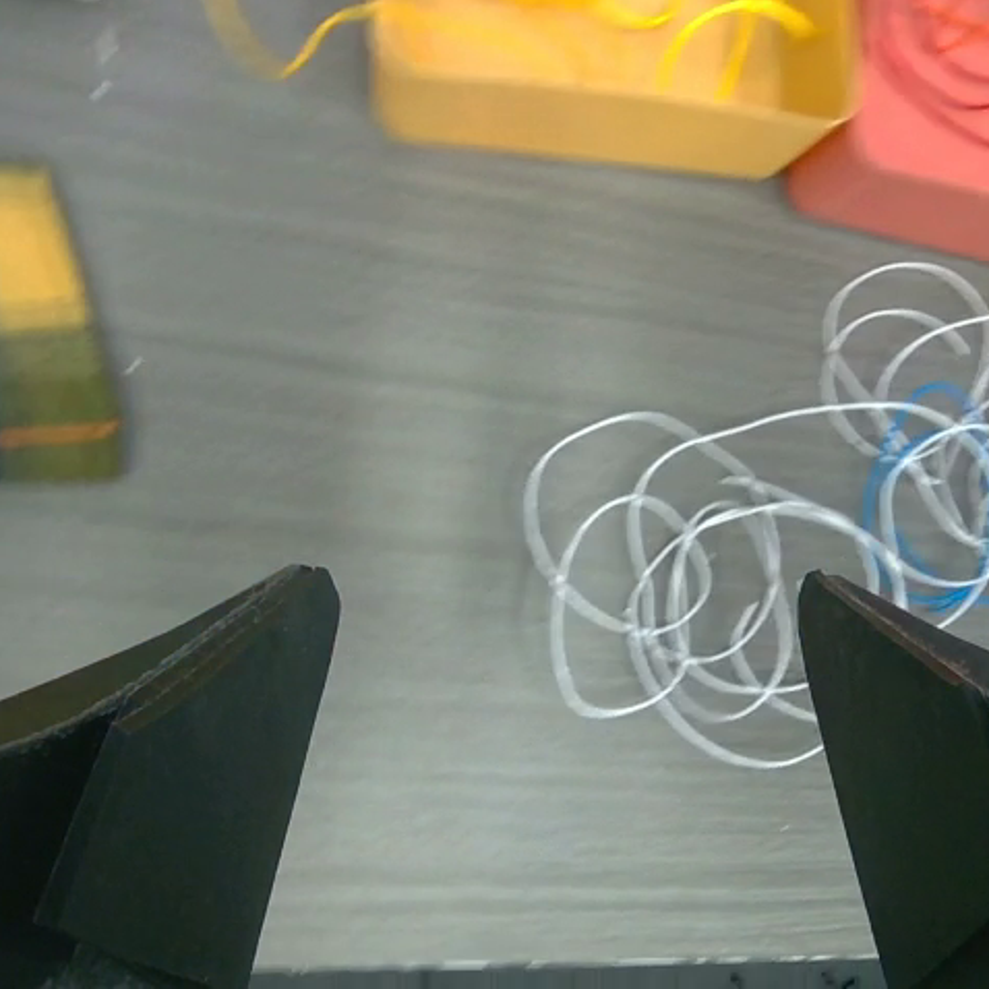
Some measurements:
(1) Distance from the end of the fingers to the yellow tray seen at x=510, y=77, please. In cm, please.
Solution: 20.5 cm
